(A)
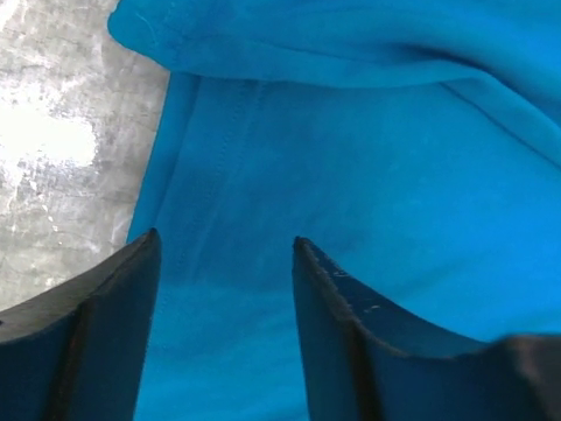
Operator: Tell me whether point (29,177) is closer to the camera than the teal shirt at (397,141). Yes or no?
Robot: yes
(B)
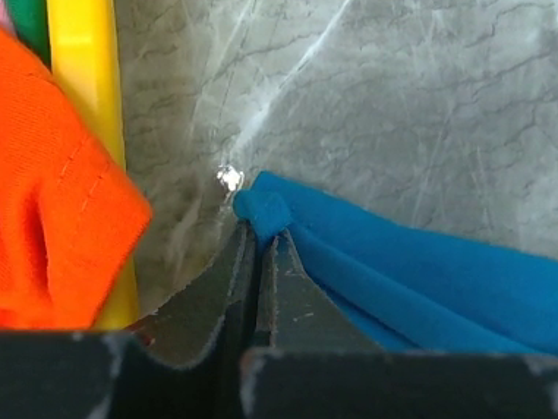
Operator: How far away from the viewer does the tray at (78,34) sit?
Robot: 116 mm
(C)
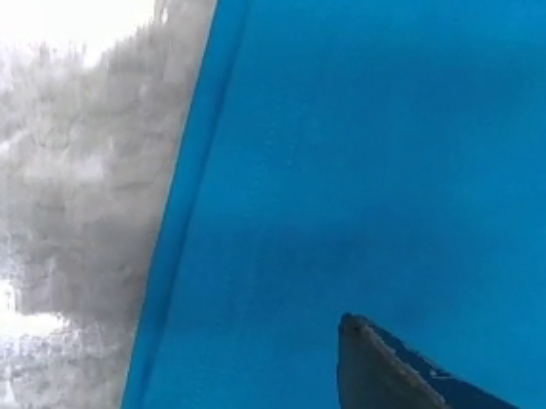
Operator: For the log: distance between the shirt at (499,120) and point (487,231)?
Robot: 29 mm
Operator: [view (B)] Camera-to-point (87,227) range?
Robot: 107 mm
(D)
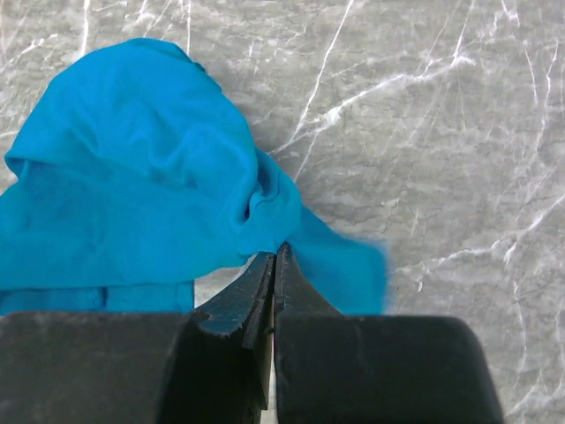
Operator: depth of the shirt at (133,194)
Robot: 306 mm
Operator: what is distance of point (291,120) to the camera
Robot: 344 mm
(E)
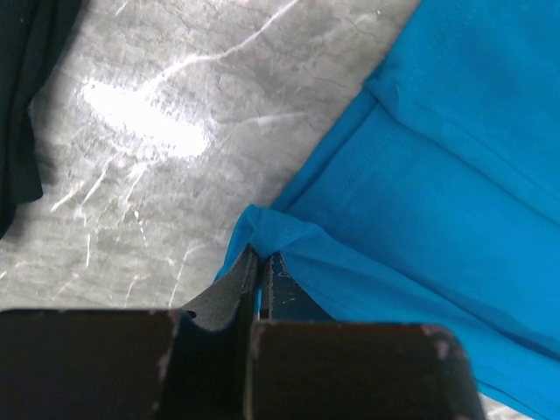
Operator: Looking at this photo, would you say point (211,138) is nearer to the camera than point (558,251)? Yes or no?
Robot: yes
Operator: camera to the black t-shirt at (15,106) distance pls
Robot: 121 mm
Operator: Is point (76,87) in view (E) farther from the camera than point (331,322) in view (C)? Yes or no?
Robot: no
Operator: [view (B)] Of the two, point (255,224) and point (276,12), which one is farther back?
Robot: point (276,12)
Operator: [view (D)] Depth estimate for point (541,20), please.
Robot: 345 mm
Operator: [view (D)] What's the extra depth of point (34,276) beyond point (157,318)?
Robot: 284 mm
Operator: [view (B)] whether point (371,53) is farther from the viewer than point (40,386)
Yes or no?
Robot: yes
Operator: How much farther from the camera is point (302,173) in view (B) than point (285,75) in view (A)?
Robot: 36 mm
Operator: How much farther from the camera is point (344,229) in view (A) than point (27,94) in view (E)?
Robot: 58 mm
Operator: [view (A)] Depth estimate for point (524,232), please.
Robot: 201 mm
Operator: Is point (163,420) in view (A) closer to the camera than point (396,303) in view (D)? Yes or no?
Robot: yes
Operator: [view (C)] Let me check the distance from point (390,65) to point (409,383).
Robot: 107 mm
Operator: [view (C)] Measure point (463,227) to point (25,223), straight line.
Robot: 115 mm
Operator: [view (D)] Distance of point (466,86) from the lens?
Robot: 343 mm
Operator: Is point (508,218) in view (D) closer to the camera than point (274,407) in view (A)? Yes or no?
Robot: no
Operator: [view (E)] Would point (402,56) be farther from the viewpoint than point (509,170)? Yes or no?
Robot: no
